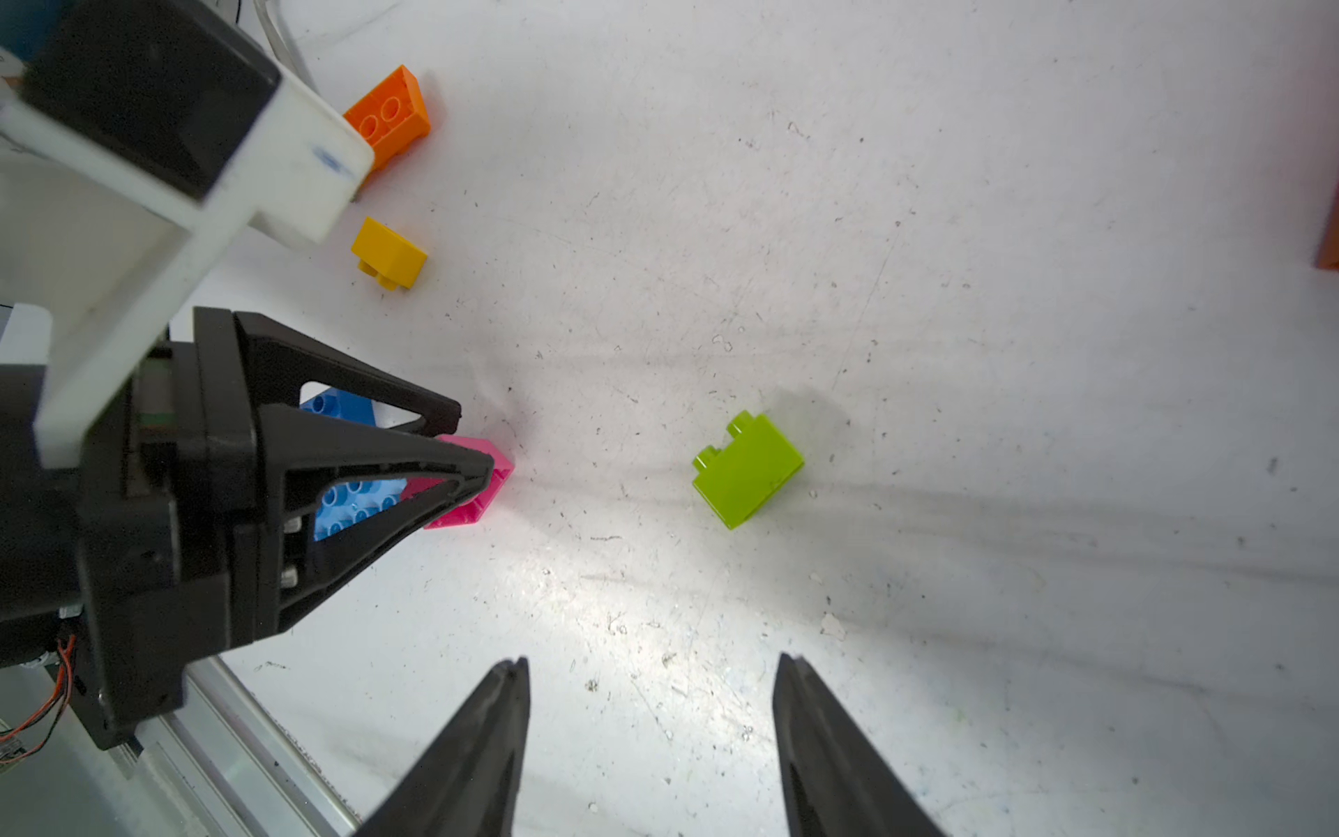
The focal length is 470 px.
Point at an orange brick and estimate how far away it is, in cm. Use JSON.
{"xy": [388, 117], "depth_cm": 25.0}
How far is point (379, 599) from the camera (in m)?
0.229
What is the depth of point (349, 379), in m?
0.172
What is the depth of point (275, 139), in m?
0.096
